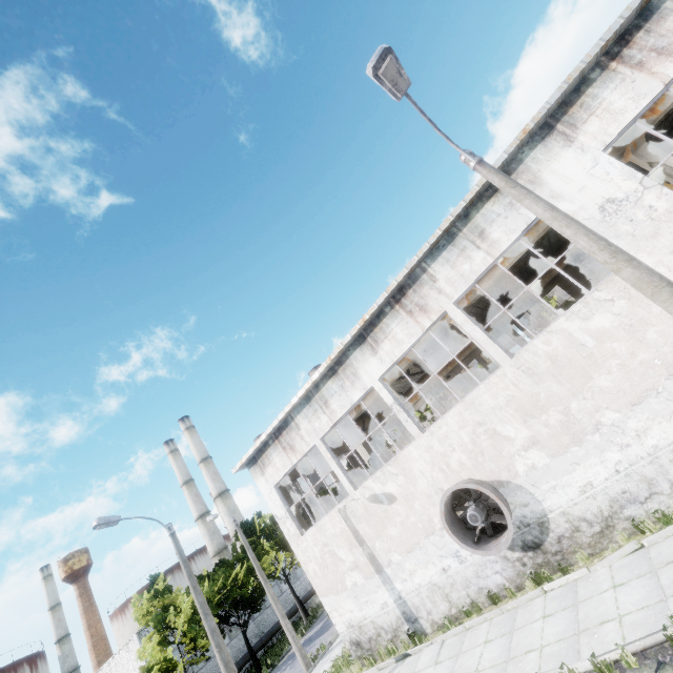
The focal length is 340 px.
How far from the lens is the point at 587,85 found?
955cm

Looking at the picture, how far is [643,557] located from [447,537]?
541 centimetres

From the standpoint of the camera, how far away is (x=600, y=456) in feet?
31.0

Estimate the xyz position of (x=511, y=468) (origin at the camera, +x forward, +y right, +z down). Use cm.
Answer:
(1072, 558, 420)

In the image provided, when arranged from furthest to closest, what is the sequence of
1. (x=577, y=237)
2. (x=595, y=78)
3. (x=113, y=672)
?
(x=113, y=672), (x=595, y=78), (x=577, y=237)

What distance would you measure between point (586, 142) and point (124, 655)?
44952mm

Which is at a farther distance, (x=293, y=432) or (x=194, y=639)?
(x=194, y=639)

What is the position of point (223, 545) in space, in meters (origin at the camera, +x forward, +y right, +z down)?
(53.22, -17.88, 33.01)

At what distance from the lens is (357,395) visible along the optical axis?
549 inches

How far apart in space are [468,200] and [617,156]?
18.1 feet

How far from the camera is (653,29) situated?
876 cm

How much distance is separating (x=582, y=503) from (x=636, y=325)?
17.2 feet

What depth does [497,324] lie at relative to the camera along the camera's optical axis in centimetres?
2486

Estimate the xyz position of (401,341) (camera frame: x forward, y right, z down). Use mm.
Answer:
(12805, 2461, 180)

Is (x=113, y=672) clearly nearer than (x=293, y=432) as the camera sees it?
No

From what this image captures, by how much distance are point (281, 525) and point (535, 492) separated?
38.0 feet

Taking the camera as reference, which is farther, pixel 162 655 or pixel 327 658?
pixel 162 655

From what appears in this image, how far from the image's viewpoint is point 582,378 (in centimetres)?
967

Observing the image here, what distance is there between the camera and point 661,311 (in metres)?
8.72

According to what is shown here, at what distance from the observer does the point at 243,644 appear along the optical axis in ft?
101

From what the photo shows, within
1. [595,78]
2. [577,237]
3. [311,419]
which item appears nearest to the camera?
[577,237]

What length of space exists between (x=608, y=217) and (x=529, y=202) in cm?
485

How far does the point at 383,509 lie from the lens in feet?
43.7
